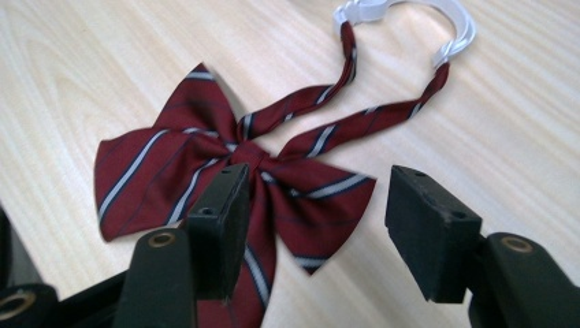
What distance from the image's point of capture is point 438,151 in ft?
0.526

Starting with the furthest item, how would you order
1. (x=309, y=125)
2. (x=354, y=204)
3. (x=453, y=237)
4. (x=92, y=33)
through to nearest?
(x=92, y=33) > (x=309, y=125) > (x=354, y=204) > (x=453, y=237)

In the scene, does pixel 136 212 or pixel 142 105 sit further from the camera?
pixel 142 105

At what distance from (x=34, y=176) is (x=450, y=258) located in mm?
225

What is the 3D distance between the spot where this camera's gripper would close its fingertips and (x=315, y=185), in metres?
0.035

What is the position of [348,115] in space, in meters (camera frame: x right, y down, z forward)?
(0.034, -0.028, 0.171)

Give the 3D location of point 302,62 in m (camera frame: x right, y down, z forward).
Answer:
(0.008, -0.062, 0.182)

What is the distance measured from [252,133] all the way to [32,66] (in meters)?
0.168

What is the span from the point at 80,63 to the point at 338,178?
189 mm

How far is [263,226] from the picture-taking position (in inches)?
5.99

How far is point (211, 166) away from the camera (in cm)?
16.3

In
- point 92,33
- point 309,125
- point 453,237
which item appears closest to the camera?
point 453,237

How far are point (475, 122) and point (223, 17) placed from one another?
0.167 m

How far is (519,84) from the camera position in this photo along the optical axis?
16.5cm

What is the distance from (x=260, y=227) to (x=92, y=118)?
13.1cm

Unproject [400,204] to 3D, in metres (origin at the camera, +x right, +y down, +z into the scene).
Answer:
(0.034, 0.013, 0.092)

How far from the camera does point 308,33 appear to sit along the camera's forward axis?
0.187 metres

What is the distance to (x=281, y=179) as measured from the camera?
151mm

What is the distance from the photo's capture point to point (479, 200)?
0.152m

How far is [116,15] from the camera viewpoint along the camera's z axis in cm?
20.6

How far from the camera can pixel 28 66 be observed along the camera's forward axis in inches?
8.00

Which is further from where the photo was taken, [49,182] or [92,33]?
[92,33]

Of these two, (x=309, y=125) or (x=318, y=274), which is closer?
(x=318, y=274)

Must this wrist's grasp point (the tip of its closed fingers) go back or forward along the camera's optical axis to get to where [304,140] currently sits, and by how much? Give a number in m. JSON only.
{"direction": "forward", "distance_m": 0.045}

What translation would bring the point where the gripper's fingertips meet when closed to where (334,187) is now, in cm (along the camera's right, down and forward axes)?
(1.3, 0.5, 3.3)

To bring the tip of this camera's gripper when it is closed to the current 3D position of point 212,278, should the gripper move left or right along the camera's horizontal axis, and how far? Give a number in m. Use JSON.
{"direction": "left", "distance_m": 0.028}

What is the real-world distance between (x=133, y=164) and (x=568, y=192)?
0.227 meters
